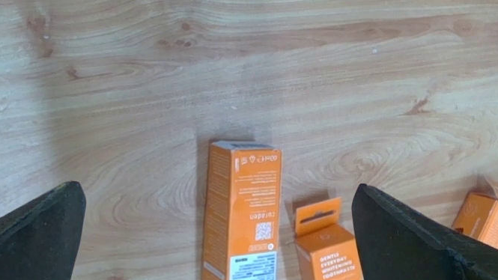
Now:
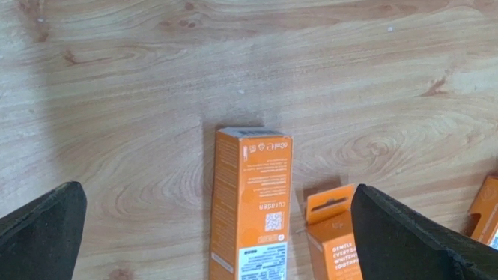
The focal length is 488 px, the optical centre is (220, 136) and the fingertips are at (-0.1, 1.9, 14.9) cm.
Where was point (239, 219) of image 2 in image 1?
[230, 228]
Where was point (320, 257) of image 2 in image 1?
[308, 267]
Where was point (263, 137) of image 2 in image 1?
[254, 149]
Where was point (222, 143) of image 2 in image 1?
[215, 155]
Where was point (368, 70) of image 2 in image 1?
[354, 89]
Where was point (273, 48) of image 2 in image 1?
[264, 67]
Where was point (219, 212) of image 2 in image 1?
[211, 222]
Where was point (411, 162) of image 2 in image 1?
[396, 177]
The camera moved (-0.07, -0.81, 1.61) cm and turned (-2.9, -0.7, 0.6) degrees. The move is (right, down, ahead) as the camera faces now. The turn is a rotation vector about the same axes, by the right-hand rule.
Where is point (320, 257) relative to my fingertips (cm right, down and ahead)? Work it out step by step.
In image 1: (308, 267)
Lens distortion: small
With the camera's turn undone = (308, 267) rotated by (2.9, 0.7, -0.6) degrees = (314, 240)
Disparity in y = 240 - 257 = -17 px
Pixels from centre = 240 - 136 = 104 px
Depth = (focal length * move down - pixels from centre * move ahead) / disparity = (488 * (-0.81) - 104 * 1.61) / (-17) = (-395.28 - 167.44) / (-17) = -562.72 / (-17) = 33.1 cm
Right of the camera = (x - centre x) * depth / focal length = (320 - 220) * 33.1 / 488 = 6.8 cm
Down from the camera = (y - centre y) * depth / focal length = (257 - 136) * 33.1 / 488 = 8.2 cm
From the fingertips = (right, down, depth) - fingertips = (6.8, 8.2, 33.1) - (-0.1, 1.9, 14.9) = (6.9, 6.3, 18.2) cm
Would closing now pinch that exact spot? no
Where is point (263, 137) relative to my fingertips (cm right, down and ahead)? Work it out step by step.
In image 1: (254, 149)
Lens distortion: small
With the camera's turn undone = (254, 149) rotated by (2.9, 0.7, -0.6) degrees = (260, 124)
Disparity in y = 124 - 137 = -13 px
Pixels from centre = 124 - 136 = -12 px
Depth = (focal length * move down - pixels from centre * move ahead) / disparity = (488 * (-0.81) - (-12) * 1.61) / (-13) = (-395.28 - (-19.32)) / (-13) = -375.96 / (-13) = 28.9 cm
Right of the camera = (x - centre x) * depth / focal length = (263 - 220) * 28.9 / 488 = 2.5 cm
Down from the camera = (y - centre y) * depth / focal length = (137 - 136) * 28.9 / 488 = 0.1 cm
From the fingertips = (right, down, depth) - fingertips = (2.5, 0.1, 28.9) - (-0.1, 1.9, 14.9) = (2.6, -1.8, 14.0) cm
Would closing now pinch that exact spot? no
